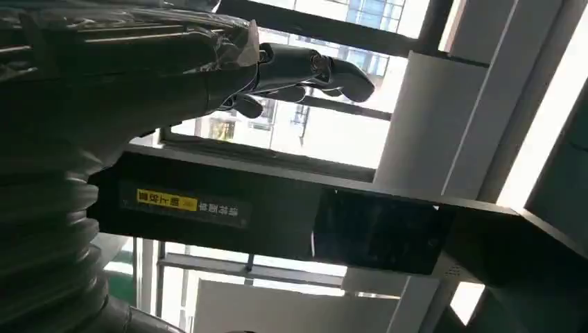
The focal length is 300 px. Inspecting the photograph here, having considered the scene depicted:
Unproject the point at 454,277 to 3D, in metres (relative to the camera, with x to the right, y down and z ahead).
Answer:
(0.260, 0.184, 0.493)

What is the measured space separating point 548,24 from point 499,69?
0.295m

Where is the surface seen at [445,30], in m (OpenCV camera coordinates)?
(0.853, -0.804, 1.713)

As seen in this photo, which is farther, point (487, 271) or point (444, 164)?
point (444, 164)

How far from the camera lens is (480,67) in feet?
5.647

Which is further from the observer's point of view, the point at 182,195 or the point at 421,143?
the point at 421,143

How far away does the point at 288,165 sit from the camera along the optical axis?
6.831 ft

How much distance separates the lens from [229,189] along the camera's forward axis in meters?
0.456

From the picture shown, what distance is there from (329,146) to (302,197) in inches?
64.94

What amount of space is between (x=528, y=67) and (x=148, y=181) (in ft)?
6.219

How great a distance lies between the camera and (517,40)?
59.98 inches

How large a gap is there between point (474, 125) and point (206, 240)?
166.4 cm

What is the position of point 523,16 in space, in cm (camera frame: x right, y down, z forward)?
(114.6, -77.3, 149.3)

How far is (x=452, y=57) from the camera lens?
170.6cm

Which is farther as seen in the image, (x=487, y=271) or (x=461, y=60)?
(x=461, y=60)

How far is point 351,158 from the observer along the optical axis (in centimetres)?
208.7

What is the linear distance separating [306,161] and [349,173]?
12.20 inches

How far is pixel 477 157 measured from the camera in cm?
168.9

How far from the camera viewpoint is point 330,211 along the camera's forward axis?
1.533 feet

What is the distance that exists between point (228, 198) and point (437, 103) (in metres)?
1.684

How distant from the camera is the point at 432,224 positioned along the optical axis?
0.468m
